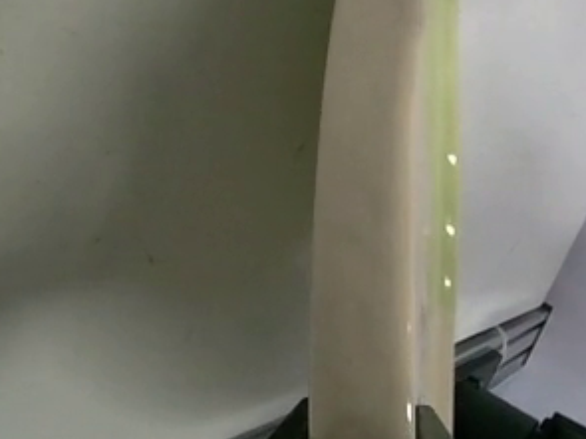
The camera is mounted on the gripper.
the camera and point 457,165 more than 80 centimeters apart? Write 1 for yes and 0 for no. 0
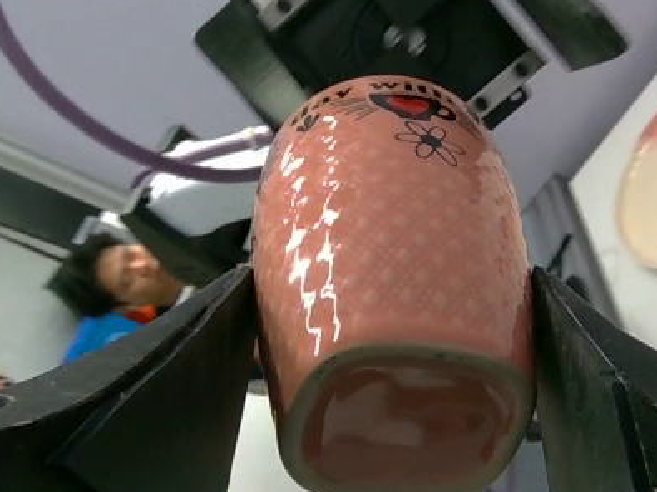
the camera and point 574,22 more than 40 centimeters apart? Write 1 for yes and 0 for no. 0
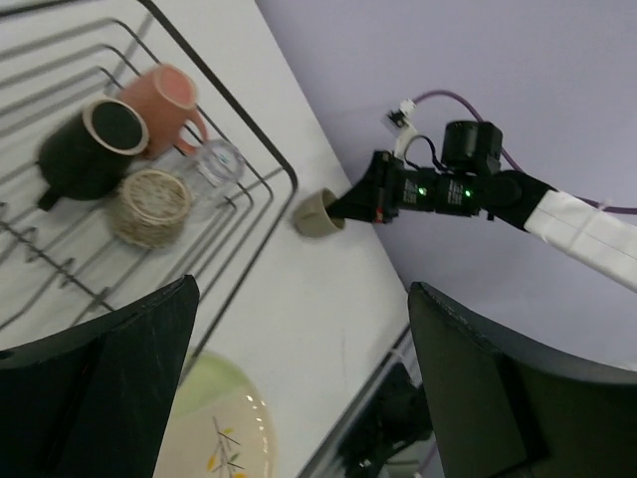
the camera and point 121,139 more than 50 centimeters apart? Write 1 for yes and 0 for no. 0
